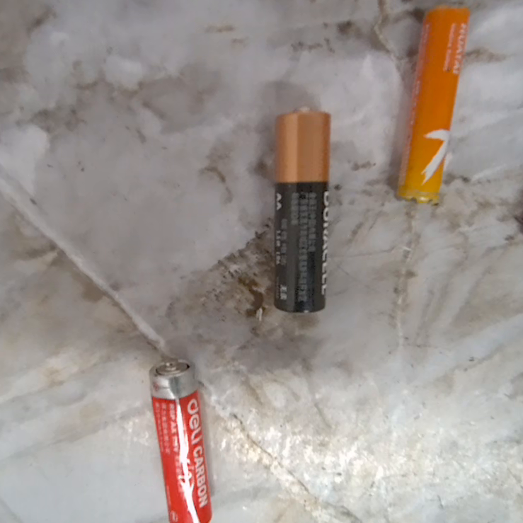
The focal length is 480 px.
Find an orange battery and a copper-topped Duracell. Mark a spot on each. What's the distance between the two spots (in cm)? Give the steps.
Orange battery: pixel (444, 21), depth ≈ 11.4 cm
Copper-topped Duracell: pixel (303, 127), depth ≈ 12.0 cm
Difference across the image ≈ 4.0 cm
Depth difference = 12.0 - 11.4 = 0.6 cm
Distance = √(difference across the image² + depth difference²) = √(4.0² + 0.6²) = 4.0 cm
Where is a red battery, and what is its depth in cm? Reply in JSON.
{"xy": [175, 395], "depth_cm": 14.0}
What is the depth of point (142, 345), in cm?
14.8
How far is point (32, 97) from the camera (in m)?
0.14
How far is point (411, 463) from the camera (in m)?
0.14
